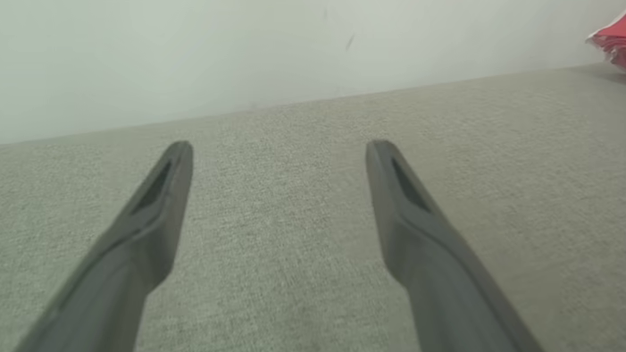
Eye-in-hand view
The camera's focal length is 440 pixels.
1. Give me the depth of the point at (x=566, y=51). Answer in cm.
62.6 cm
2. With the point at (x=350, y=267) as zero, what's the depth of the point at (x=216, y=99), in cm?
28.2 cm
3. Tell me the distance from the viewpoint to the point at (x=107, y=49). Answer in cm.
40.0 cm
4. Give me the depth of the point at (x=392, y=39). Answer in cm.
51.5 cm
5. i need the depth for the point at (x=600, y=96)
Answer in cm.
36.1 cm
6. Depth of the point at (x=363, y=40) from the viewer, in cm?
50.1 cm
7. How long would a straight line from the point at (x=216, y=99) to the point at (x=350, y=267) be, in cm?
33.1 cm
